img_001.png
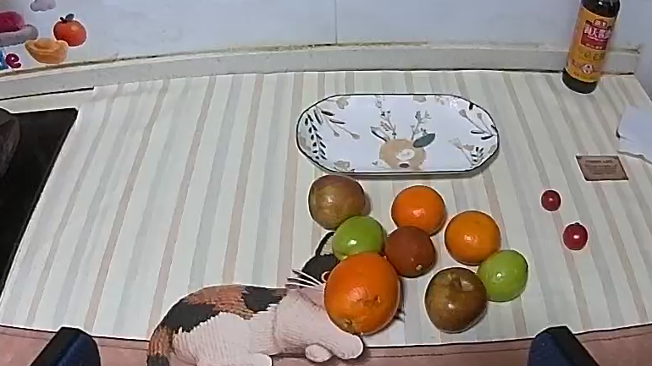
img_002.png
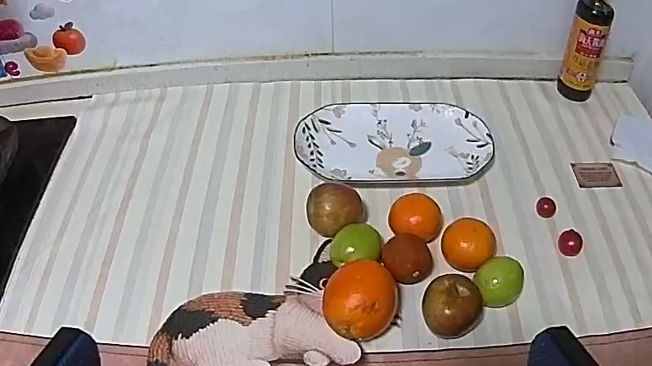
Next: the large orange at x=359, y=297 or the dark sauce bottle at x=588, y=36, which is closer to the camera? The large orange.
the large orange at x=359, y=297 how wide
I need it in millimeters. ~74 mm.
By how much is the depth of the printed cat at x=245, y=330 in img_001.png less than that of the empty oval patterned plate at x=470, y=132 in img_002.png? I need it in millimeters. 181 mm.
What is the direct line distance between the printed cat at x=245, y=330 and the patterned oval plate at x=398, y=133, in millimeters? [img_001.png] ~341 mm.
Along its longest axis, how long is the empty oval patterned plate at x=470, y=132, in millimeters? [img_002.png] ~277 mm.
